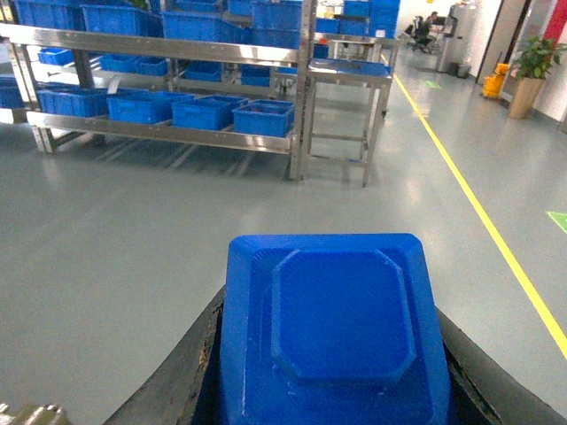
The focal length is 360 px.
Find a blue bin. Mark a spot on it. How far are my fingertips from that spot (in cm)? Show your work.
Where the fingertips would meet: pixel (322, 301), depth ≈ 10.0 cm
Blue bin: pixel (331, 336), depth ≈ 6.5 cm
Ahead = object depth - fingertip depth = 6.5 - 10.0 = -3.5 cm
Right of the fingertips ≈ -0.1 cm
Down from the fingertips ≈ -0.1 cm
Straight-line distance = √(ahead² + right² + down²) = √((-3.5)² + (-0.1)² + (-0.1)²) = 3.5 cm
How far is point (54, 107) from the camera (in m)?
2.39
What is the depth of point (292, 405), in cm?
6.4
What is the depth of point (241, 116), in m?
2.27
